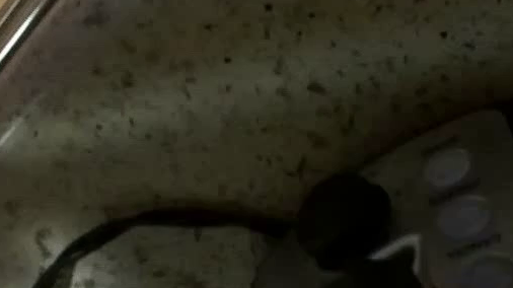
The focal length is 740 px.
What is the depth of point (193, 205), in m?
0.264
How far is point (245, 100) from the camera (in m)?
0.237
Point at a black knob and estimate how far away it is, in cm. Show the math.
Position in the image: (344, 217)
Opposite edges: (303, 248), (383, 190)
Apparent size = sqrt((383 - 303)**2 + (248 - 190)**2) = 99 px
Actual size ~ 2.8 cm
Distance = focal length * actual size / apparent size = 740 * 2.8 / 99 = 20.9 cm
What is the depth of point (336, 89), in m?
0.234
